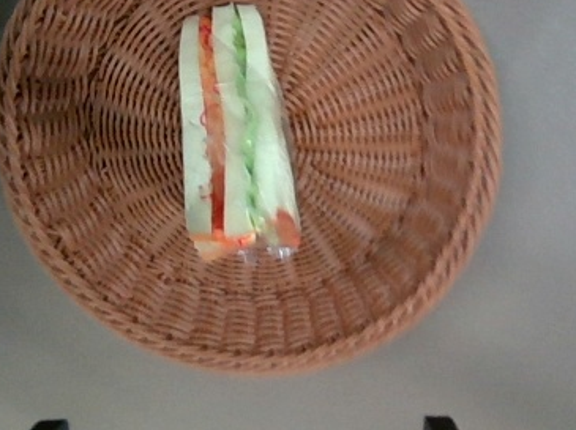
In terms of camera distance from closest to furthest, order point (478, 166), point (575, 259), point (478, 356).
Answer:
point (478, 166) → point (575, 259) → point (478, 356)

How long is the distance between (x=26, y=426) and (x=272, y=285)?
0.767ft

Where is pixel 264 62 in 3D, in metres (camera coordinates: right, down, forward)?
(-0.012, -0.082, 0.328)

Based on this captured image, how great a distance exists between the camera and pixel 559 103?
1.243ft

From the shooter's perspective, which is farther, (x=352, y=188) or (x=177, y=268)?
(x=177, y=268)

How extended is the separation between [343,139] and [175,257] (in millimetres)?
139

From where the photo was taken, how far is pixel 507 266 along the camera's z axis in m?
0.42

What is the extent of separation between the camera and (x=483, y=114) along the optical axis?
0.34 metres

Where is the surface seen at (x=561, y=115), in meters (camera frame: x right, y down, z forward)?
(0.177, -0.064, 0.381)

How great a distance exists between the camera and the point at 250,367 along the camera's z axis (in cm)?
39.7

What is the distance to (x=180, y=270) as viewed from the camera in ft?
1.39

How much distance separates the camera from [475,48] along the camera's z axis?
32.6cm

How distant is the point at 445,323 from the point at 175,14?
0.28m

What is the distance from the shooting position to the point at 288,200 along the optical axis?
11.82 inches

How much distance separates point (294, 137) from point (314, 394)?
0.20 meters

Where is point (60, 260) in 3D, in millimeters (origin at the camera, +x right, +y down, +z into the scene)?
(-137, 27, 383)

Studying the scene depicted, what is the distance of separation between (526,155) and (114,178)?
0.886ft

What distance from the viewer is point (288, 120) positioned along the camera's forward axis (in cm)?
38.2

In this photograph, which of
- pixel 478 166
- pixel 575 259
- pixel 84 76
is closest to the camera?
pixel 478 166

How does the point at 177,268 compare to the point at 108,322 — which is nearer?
the point at 108,322

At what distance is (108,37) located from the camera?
37.7cm

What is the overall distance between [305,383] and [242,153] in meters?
0.23

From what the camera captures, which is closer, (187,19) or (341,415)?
(187,19)
